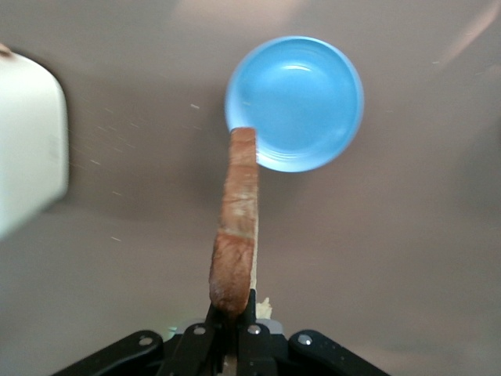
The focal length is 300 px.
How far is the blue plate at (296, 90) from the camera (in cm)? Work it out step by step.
Actual span ≈ 20.2 cm
Edge pixels: (252, 51), (340, 153)
Span in the image = √((340 − 252)² + (153 − 51)²) = 135 px
Distance from the camera = focal length × actual span / span in the image = 300 × 20.2 / 135 = 44.9 cm
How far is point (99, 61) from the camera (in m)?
0.44
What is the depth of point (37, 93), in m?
0.40
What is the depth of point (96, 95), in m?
0.46
